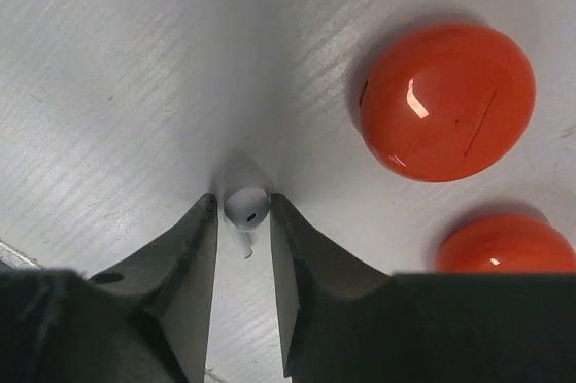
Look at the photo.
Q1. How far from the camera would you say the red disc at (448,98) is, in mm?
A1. ~110 mm

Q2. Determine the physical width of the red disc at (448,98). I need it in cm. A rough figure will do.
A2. ~5 cm

